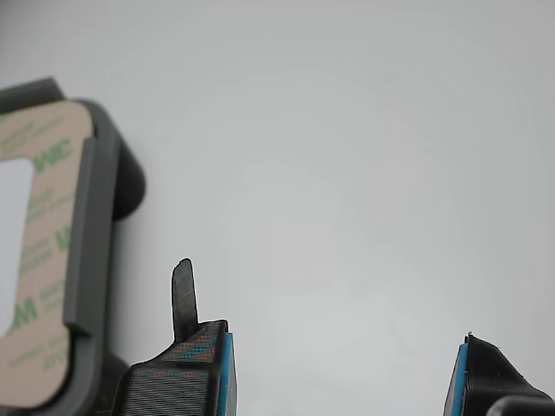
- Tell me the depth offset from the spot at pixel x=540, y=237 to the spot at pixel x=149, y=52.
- Roughly 0.11 m.
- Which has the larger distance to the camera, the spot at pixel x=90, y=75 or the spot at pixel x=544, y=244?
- The spot at pixel x=90, y=75.
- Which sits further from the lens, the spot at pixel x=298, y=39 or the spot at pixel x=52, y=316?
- The spot at pixel x=298, y=39.
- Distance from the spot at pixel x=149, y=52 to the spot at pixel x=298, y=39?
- Roughly 0.10 m.
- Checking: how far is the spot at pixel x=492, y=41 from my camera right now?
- Roughly 0.34 m.
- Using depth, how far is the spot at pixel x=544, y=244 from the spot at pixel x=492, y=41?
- Roughly 0.14 m.
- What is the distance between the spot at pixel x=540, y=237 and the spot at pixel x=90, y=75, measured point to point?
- Roughly 0.30 m.
